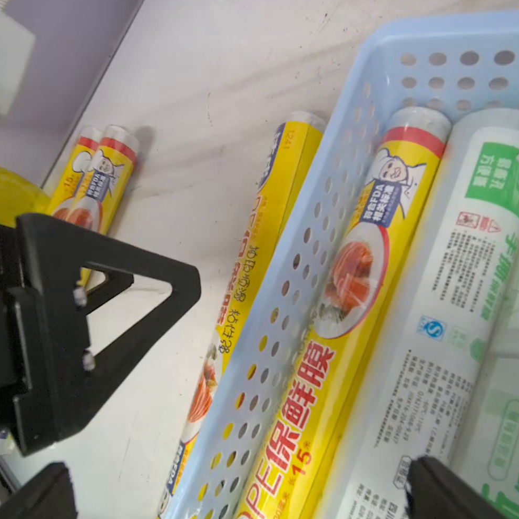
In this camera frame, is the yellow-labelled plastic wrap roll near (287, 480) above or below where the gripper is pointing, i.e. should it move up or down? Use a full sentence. In the wrist camera image, pointing straight at the yellow-labelled plastic wrap roll near (287, 480) requires the gripper to move down.
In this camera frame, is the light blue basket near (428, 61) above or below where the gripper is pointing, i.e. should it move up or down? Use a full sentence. In the wrist camera image, pointing straight at the light blue basket requires the gripper to move up.
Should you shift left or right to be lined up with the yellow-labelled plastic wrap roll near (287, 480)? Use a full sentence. Horizontally, the yellow-labelled plastic wrap roll near (287, 480) is offset from the gripper to the right.
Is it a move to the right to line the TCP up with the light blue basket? Yes.
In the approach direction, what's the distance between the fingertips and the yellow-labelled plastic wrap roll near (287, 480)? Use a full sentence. Projected onto the approach axis, the distance from the fingertips to the yellow-labelled plastic wrap roll near (287, 480) comes to 59 mm.
